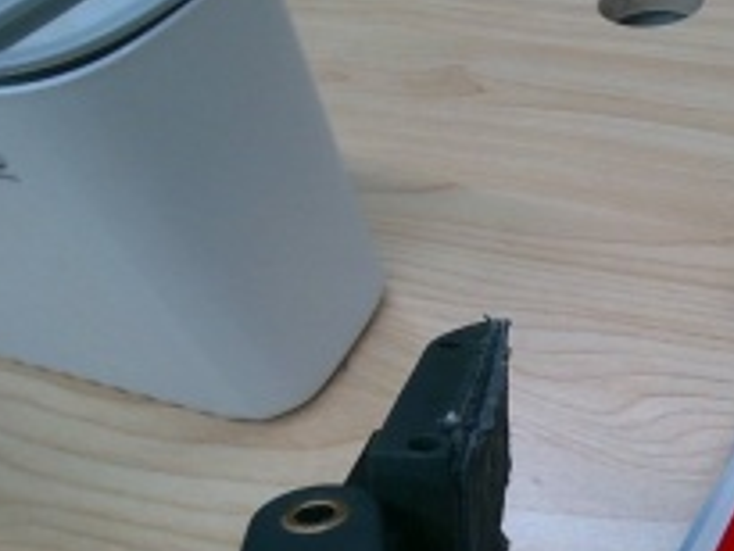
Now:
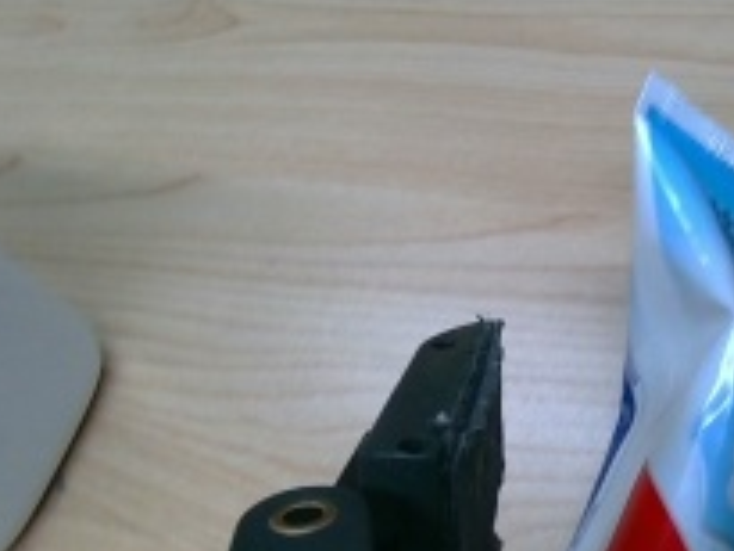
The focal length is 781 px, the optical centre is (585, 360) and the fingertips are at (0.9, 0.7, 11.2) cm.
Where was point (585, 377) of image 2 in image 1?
out of view
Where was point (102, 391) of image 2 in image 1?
[379, 312]
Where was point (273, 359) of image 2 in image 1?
[509, 304]
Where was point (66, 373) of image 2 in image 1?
[359, 290]
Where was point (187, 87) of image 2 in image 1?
[445, 127]
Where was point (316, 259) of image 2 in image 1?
[544, 245]
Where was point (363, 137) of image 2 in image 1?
[581, 173]
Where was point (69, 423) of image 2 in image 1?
[356, 328]
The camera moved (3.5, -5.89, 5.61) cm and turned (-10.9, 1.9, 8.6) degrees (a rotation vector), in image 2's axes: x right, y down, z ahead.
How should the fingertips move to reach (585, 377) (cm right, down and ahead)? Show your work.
In image 1: out of view, so can't triangulate
Estimated depth ~ 16.5 cm
Right of the camera = (x - centre x) * depth / focal length = (585 - 585) * 16.5 / 781 = 0.0 cm
Down from the camera = (y - centre y) * depth / focal length = (377 - 360) * 16.5 / 781 = 0.4 cm
Offset = (right, down, depth) - fingertips = (0.0, 0.4, 16.5) - (0.9, 0.7, 11.2) = (-0.9, -0.3, 5.3) cm
Between the fingers? no
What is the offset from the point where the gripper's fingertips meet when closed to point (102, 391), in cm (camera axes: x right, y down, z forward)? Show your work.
In image 1: (379, 312)
Lens distortion: small
Without the rotation = (379, 312) rotated by (10.9, -1.9, -8.6) degrees = (329, 194)
Parallax in x = 329 - 102 = 227 px
Pixels from centre = 329 - 585 = -256 px
Depth = (focal length * move right - pixels from centre * move ahead) / parallax = (781 * 3.5 - (-256) * 5.61) / 227 = (2733.5 - (-1436.16)) / 227 = 4169.66 / 227 = 18.4 cm
Right of the camera = (x - centre x) * depth / focal length = (102 - 585) * 18.4 / 781 = -11.4 cm
Down from the camera = (y - centre y) * depth / focal length = (391 - 360) * 18.4 / 781 = 0.7 cm
Offset = (right, down, depth) - fingertips = (-11.4, 0.7, 18.4) - (0.9, 0.7, 11.2) = (-12.3, 0.0, 7.2) cm
Between the fingers? no
